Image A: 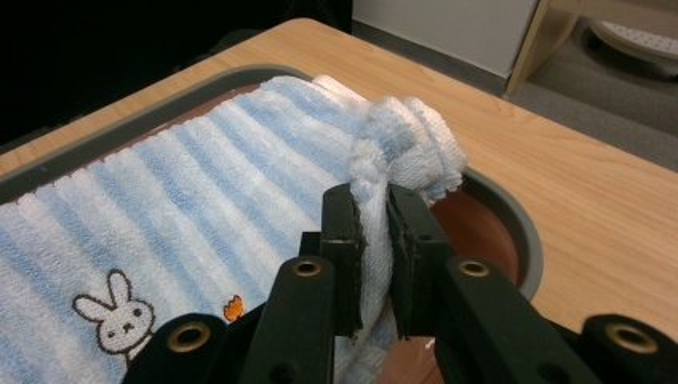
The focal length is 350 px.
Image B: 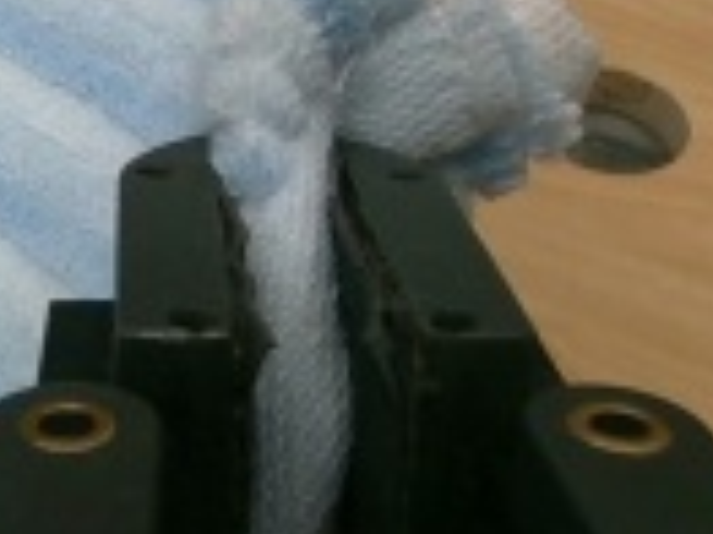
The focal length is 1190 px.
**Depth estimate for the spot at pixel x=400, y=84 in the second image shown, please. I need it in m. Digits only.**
0.106

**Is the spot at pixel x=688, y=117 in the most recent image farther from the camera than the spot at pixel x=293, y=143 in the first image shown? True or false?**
True

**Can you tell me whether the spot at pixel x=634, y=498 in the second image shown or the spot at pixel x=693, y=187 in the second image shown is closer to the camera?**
spot at pixel x=634, y=498 in the second image shown

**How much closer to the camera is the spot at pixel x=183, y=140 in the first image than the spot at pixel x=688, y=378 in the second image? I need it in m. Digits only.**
0.164

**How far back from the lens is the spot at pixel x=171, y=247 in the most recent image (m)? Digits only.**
0.084

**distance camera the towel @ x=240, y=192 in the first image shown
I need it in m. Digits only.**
0.147

